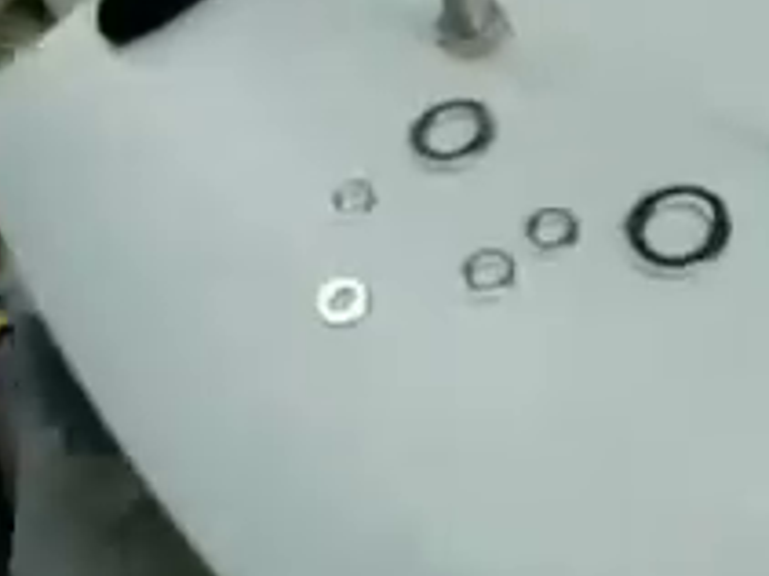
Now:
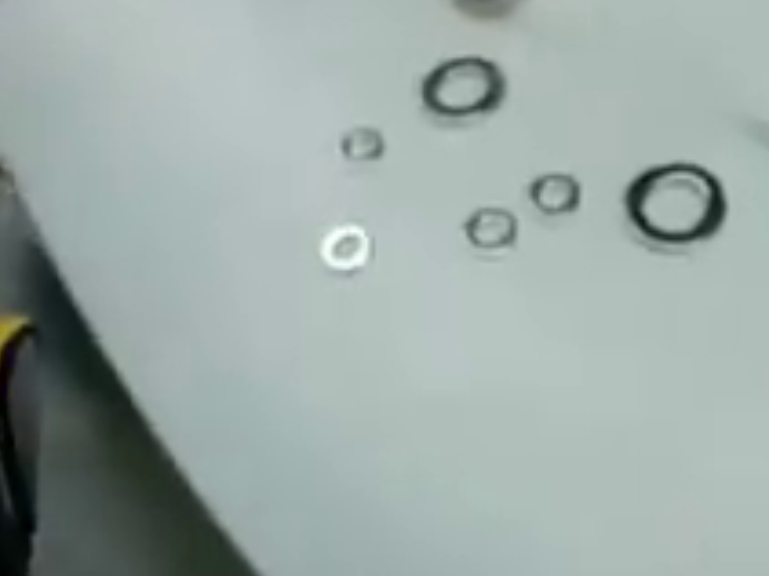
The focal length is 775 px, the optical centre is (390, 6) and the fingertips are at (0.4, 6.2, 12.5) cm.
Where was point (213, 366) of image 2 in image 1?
[212, 429]
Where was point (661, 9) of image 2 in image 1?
[649, 33]
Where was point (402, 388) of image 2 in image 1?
[405, 439]
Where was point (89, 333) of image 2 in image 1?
[87, 401]
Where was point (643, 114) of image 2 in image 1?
[636, 140]
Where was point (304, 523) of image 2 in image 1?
out of view
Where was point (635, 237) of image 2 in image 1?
[636, 264]
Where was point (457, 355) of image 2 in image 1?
[459, 402]
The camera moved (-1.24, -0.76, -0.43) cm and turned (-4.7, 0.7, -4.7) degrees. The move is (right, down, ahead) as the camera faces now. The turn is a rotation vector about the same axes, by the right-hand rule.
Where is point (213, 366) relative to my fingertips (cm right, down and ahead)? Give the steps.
Match in image 1: (212, 429)
Lens distortion: too large to triangulate
Depth by eye ≈ 24.6 cm
Right of the camera ≈ -6.2 cm
Down from the camera ≈ 12.6 cm
From the fingertips = (right, down, depth) - fingertips = (-6.2, 12.6, 24.6) - (0.4, 6.2, 12.5) = (-6.6, 6.4, 12.1) cm
Would closing now pinch that exact spot? no
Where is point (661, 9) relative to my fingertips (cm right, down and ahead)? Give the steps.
Match in image 1: (649, 33)
Lens distortion: too large to triangulate
Depth by eye ≈ 32.5 cm
Right of the camera ≈ 11.9 cm
Down from the camera ≈ 0.1 cm
From the fingertips = (right, down, depth) - fingertips = (11.9, 0.1, 32.5) - (0.4, 6.2, 12.5) = (11.5, -6.1, 20.0) cm
Would closing now pinch that exact spot? no
